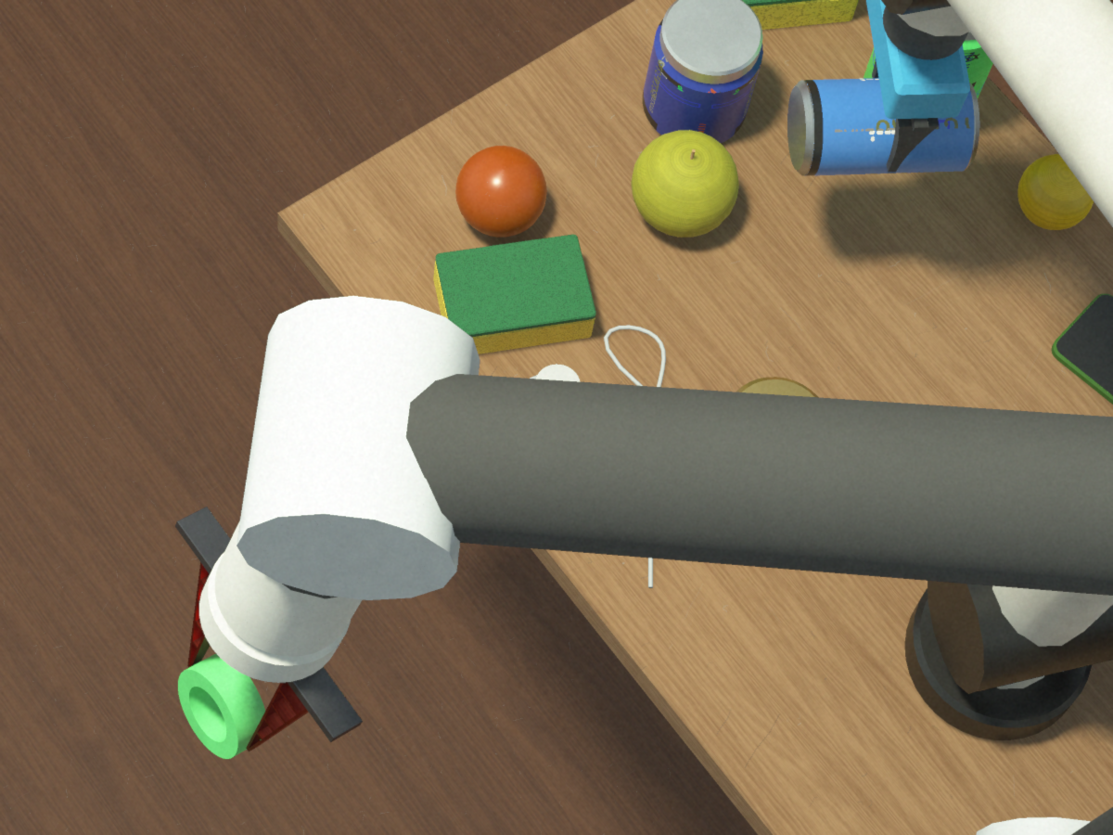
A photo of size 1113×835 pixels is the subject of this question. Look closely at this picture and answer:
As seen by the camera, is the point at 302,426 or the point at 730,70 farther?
the point at 730,70

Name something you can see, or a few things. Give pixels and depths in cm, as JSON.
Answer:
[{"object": "sponge", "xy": [517, 293], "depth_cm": 180.9}]

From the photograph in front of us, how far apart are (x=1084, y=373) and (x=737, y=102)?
0.32m

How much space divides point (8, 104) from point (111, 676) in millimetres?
698

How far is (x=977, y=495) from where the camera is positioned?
1.01m

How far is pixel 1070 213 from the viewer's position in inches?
73.75

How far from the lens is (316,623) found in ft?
3.84

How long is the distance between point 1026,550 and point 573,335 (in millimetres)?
842

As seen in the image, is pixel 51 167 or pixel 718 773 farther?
pixel 51 167

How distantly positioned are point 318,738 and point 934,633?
1.02 metres

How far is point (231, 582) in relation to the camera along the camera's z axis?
117.6cm

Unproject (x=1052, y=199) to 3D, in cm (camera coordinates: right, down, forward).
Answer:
(36.6, -16.1, 186.8)

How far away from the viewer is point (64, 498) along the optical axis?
2.66 m

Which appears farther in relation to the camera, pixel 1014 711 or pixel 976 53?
pixel 976 53

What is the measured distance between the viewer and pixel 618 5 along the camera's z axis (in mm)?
2992

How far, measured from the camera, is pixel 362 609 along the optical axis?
103.94 inches

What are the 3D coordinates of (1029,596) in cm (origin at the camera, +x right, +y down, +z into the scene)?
(29.4, 11.1, 157.3)

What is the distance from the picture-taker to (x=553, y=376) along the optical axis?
5.491ft
